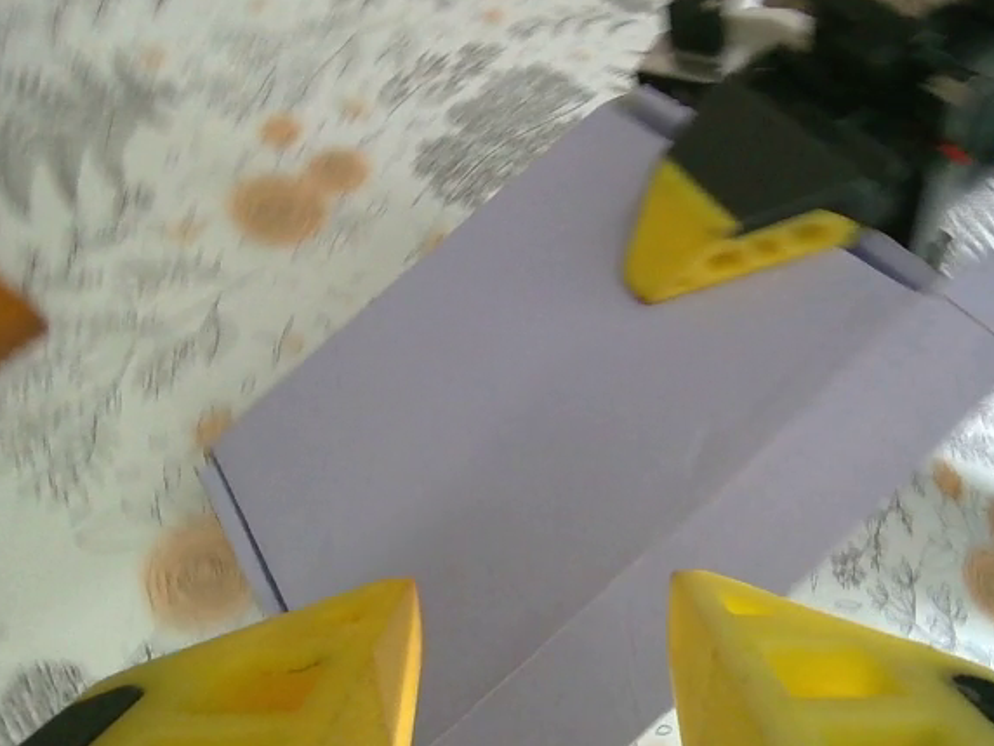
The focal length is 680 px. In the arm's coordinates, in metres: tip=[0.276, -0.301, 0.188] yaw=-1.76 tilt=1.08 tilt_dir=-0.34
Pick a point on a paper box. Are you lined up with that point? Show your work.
Paper box: pixel (532, 442)
Where the gripper would land if it went straight down: (449, 698)
Offset right in the picture ≈ 0.017 m
Offset up in the picture ≈ 0.064 m
Picture right, in the arm's axes = (cos(yaw), sin(yaw)) = (cos(-1.76), sin(-1.76)) = (-0.188, -0.982)
Picture up, in the arm's axes = (-sin(yaw), cos(yaw)) = (0.982, -0.188)
Move = offset right × picture right + offset up × picture up = 0.017 × (-0.188, -0.982) + 0.064 × (0.982, -0.188) = (0.060, -0.029) m
Target = tip + move = (0.276, -0.301) + (0.060, -0.029) = (0.336, -0.330) m
Length of the move = √(0.060² + (-0.029)²) = 0.067 m
Lined up (within 0.02 m)? 0.067 ≥ 0.02, so no
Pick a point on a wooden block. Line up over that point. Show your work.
Wooden block: pixel (7, 324)
Where the gripper would land if it went straight down: (449, 698)
Offset right in the picture ≈ -0.163 m
Offset up in the picture ≈ 0.128 m
Picture right, in the arm's axes = (cos(yaw), sin(yaw)) = (cos(-1.76), sin(-1.76)) = (-0.188, -0.982)
Picture up, in the arm's axes = (-sin(yaw), cos(yaw)) = (0.982, -0.188)
Move = offset right × picture right + offset up × picture up = -0.163 × (-0.188, -0.982) + 0.128 × (0.982, -0.188) = (0.156, 0.136) m
Target = tip + move = (0.276, -0.301) + (0.156, 0.136) = (0.432, -0.165) m
Length of the move = √(0.156² + 0.136²) = 0.207 m
Already lined up (within 0.02 m)? 0.207 ≥ 0.02, so no
